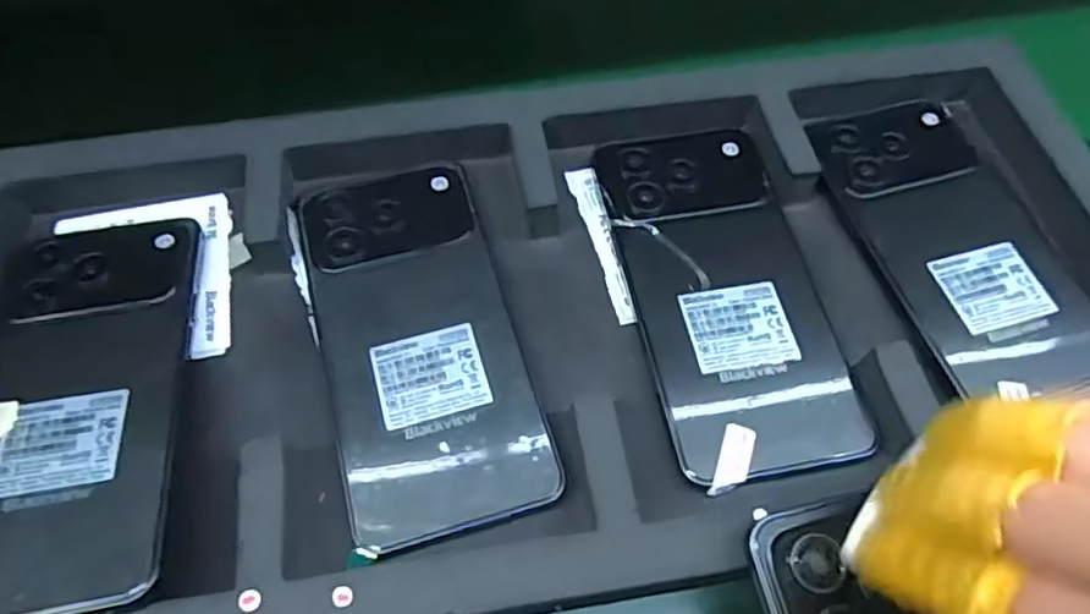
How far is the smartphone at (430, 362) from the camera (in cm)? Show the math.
Opposite edges: (375, 179), (464, 530)
Physical size parallel to the image plane ≈ 14.3 cm
Apparent size = √((464 - 375)² + (530 - 179)²) = 362 px
Focal length ≈ 740 px
Distance = focal length · physical size / apparent size = 740 · 14.3 / 362 = 29.2 cm
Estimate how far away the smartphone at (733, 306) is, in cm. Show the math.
Opposite edges: (681, 136), (784, 473)
Physical size parallel to the image plane ≈ 14.4 cm
Apparent size = √((784 - 681)² + (473 - 136)²) = 352 px
Distance = focal length · physical size / apparent size = 740 · 14.4 / 352 = 30.3 cm
